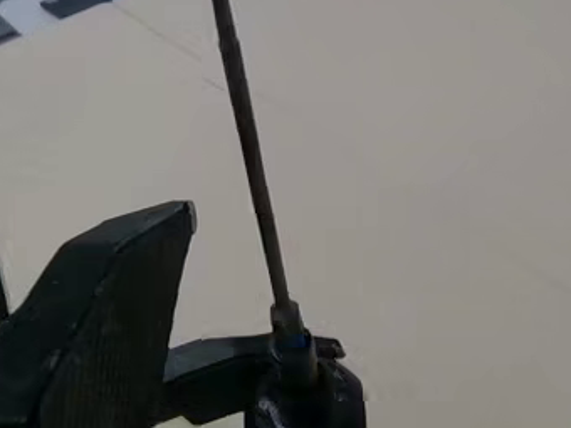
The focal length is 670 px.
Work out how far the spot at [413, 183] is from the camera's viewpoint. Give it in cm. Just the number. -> 44.7
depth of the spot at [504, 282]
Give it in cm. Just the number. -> 37.3
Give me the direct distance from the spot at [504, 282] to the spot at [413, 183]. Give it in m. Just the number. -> 0.102
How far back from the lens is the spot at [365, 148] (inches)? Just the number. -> 19.0
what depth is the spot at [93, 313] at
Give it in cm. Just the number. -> 7.0
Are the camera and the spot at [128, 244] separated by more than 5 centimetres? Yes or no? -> yes
